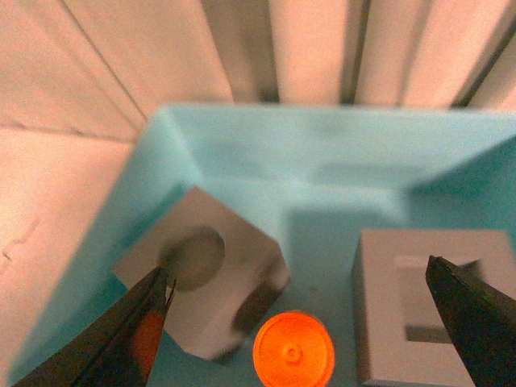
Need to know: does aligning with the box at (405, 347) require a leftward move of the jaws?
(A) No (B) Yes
A
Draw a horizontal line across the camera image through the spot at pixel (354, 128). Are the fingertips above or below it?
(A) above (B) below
B
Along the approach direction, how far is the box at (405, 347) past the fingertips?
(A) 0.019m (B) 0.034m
B
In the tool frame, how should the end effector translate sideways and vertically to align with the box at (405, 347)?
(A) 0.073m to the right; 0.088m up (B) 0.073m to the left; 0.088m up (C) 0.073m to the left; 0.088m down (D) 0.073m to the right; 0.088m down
D
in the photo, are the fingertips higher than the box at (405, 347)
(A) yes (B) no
A
